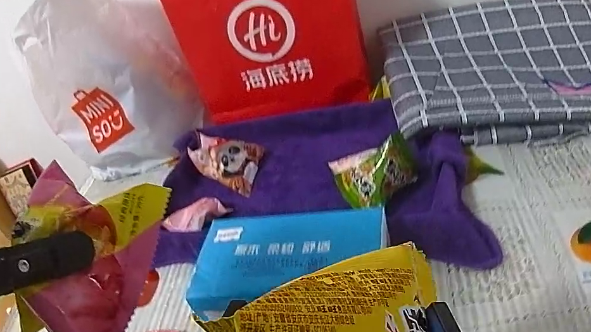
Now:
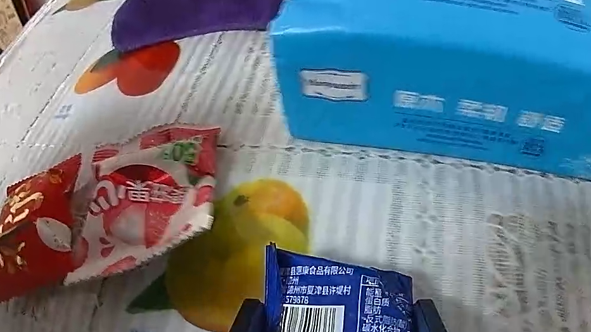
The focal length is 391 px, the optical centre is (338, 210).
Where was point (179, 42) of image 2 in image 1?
[158, 270]
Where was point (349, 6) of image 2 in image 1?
[214, 282]
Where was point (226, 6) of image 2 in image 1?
[178, 251]
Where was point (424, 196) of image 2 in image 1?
out of view
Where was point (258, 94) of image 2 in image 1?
hidden
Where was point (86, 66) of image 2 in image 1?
hidden
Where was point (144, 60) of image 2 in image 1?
[140, 282]
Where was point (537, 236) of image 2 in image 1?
out of view
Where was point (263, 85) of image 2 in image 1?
hidden
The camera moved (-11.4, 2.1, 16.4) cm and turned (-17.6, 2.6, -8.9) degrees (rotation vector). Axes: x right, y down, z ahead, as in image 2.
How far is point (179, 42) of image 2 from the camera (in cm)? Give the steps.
In image 1: (158, 270)
Lens distortion: too large to triangulate
Depth by eye: about 21.7 cm
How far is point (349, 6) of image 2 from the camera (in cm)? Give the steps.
In image 1: (214, 282)
Lens distortion: too large to triangulate
Depth by eye: about 12.1 cm
